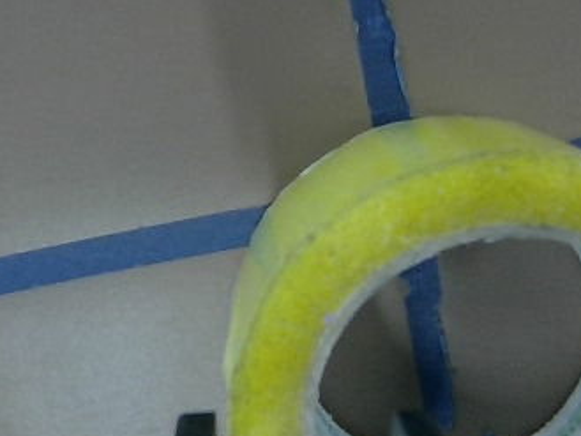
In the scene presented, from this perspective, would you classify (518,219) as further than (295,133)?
No

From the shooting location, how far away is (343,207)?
0.516 ft

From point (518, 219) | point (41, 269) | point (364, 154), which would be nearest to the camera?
point (518, 219)

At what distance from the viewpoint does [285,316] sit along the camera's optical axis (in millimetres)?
159

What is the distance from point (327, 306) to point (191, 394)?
0.076 metres

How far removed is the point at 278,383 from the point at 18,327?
87mm

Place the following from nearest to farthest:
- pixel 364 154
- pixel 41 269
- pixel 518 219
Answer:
pixel 518 219, pixel 364 154, pixel 41 269

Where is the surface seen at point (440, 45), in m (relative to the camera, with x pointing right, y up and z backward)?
(0.036, 0.042, -0.200)

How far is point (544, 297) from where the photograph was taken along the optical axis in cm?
21.6

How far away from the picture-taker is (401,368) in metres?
0.219

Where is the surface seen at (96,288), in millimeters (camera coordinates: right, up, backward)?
(-51, -18, -213)

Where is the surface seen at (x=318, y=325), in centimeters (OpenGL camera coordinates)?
(0.5, -2.1, -16.0)

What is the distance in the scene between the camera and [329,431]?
0.214 meters

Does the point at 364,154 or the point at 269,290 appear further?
the point at 364,154

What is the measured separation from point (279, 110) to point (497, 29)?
0.056 meters

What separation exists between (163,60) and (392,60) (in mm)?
56

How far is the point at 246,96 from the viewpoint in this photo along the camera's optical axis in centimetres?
20.1

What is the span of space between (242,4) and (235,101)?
0.024 metres

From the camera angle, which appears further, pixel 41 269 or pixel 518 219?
pixel 41 269

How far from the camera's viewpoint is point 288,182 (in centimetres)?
20.7

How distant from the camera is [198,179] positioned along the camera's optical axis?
0.677 ft

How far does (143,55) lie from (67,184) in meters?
0.038

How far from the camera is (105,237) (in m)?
0.209
